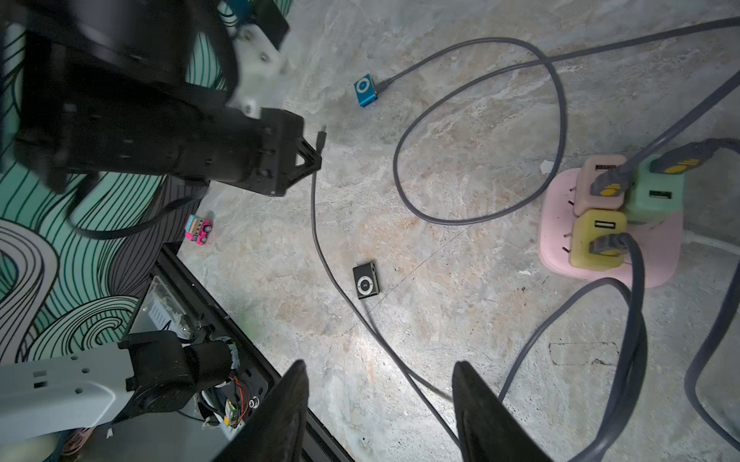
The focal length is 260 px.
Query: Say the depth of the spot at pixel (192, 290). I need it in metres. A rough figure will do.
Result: Around 0.50 m
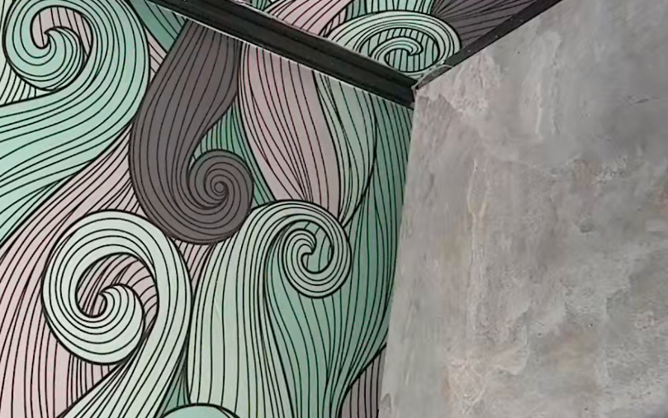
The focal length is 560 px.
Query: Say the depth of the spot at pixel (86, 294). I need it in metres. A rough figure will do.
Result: Around 0.57 m
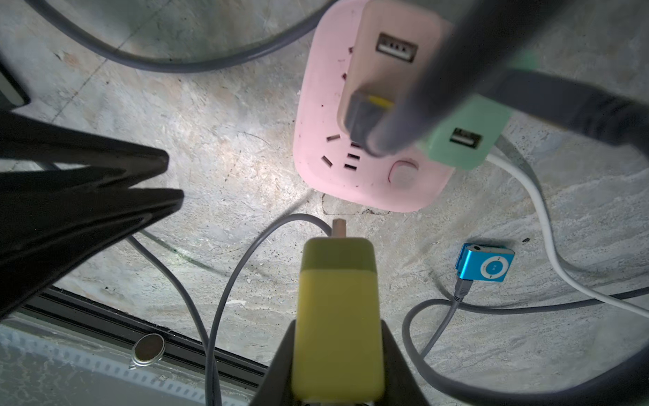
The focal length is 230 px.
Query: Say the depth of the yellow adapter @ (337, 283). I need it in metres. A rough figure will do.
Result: Around 0.07 m
